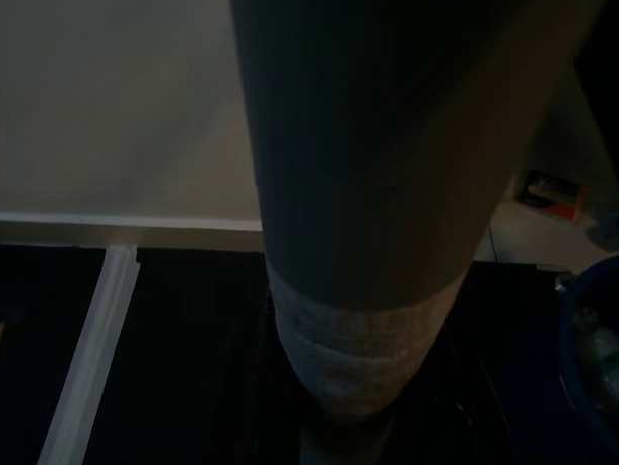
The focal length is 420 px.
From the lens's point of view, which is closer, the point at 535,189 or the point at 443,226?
the point at 443,226

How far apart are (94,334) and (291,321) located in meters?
0.795

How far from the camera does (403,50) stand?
40 millimetres

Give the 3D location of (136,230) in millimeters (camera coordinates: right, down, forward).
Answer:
(-320, -2, 768)

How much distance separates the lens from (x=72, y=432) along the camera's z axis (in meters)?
0.661

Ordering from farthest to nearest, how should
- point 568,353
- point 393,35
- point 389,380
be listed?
point 568,353, point 389,380, point 393,35

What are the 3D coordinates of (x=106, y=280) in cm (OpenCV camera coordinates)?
(-38.6, 9.2, 78.8)

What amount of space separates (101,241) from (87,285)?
88mm

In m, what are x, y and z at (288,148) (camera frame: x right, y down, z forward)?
(-0.002, -0.010, 0.049)

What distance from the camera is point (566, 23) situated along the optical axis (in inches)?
1.56

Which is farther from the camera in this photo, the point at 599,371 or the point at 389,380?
the point at 599,371

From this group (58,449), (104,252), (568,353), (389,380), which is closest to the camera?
(389,380)

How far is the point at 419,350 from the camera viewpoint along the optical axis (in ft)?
0.201

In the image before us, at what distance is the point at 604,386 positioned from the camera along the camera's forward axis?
0.454 metres

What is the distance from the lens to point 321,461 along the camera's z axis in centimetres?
7.7

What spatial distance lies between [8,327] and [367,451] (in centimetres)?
87.7

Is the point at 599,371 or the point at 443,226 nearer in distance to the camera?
the point at 443,226

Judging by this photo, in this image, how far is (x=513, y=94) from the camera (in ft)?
0.139

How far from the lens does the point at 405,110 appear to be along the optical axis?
0.140 feet

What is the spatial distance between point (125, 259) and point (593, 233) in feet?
3.045

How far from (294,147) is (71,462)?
0.786m

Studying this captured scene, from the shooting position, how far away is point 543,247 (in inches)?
31.40
